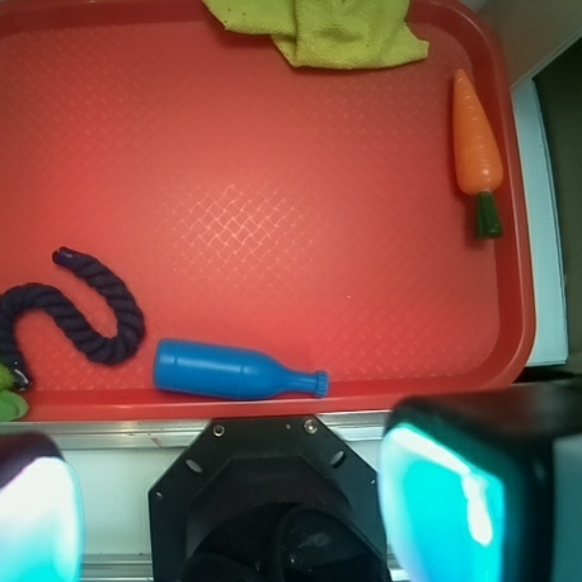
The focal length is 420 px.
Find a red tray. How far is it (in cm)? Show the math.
Pixel: (230, 167)
Edges: (231, 33), (231, 414)
Apparent size = 414 - 33 = 381 px
Actual size: about 25.3 cm
Distance = focal length * actual size / apparent size = 420 * 25.3 / 381 = 27.9 cm
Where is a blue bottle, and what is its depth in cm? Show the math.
Pixel: (235, 371)
Edges: (155, 363), (328, 386)
Apparent size = sqrt((328 - 155)^2 + (386 - 363)^2) = 175 px
Actual size: about 10.3 cm
Distance = focal length * actual size / apparent size = 420 * 10.3 / 175 = 24.7 cm
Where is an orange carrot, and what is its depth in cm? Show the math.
Pixel: (477, 145)
Edges: (454, 156), (498, 151)
Apparent size = sqrt((498 - 454)^2 + (156 - 151)^2) = 44 px
Actual size: about 2.7 cm
Distance = focal length * actual size / apparent size = 420 * 2.7 / 44 = 25.8 cm
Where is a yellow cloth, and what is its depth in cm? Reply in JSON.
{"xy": [324, 28], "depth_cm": 26.0}
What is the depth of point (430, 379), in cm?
26.8
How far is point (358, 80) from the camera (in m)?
0.28
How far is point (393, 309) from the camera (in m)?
0.27
